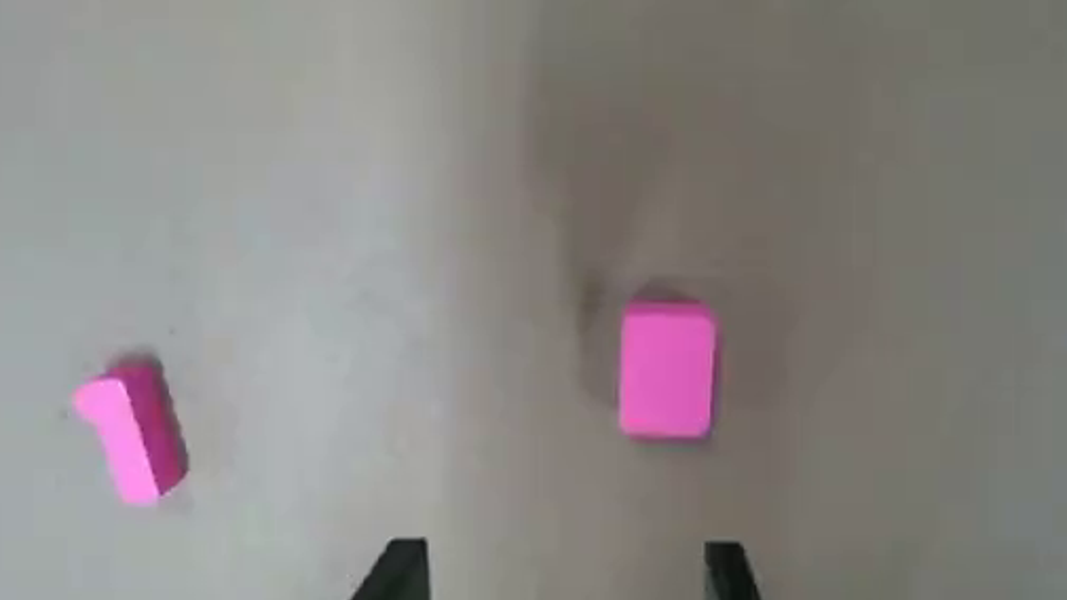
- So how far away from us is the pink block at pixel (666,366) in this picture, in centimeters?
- 20.9 cm
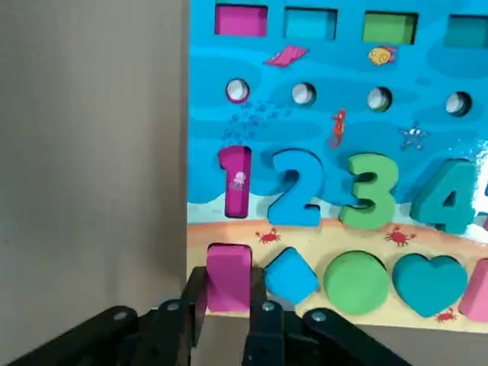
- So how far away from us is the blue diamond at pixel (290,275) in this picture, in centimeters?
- 16.9 cm
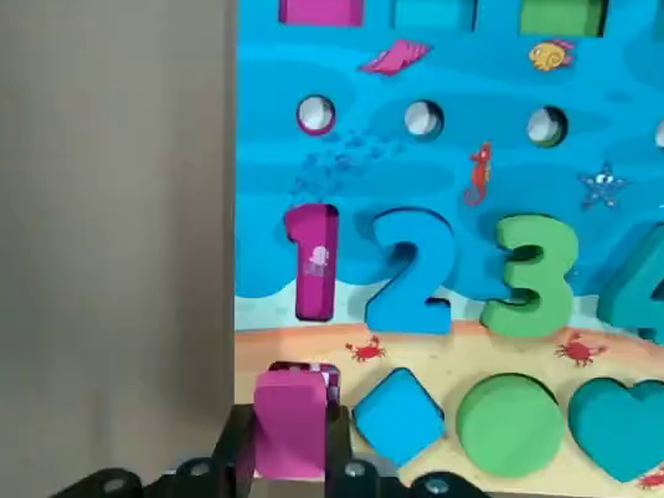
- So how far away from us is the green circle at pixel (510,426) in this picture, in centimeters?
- 16.9 cm
